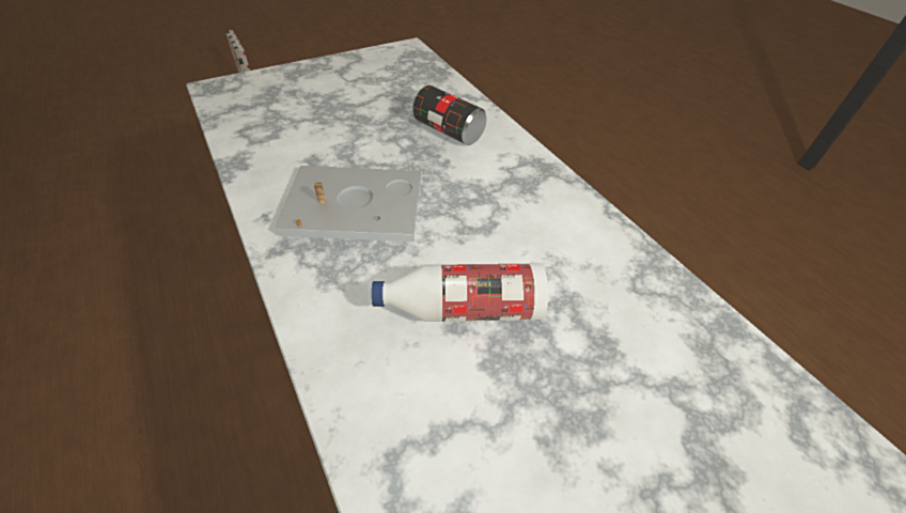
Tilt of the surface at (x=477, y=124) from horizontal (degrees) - 90 degrees
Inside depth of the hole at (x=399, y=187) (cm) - 0.4 centimeters
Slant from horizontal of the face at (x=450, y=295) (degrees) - 43 degrees
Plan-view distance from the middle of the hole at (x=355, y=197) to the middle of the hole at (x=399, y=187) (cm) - 6.7 centimeters
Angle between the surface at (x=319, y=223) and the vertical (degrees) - 90 degrees
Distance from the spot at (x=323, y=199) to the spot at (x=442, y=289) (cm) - 26.2 centimeters
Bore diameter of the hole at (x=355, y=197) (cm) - 5.3 centimeters
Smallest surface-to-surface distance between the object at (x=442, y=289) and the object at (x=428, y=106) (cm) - 29.7 centimeters
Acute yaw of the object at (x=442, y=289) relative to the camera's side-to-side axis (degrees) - 3 degrees
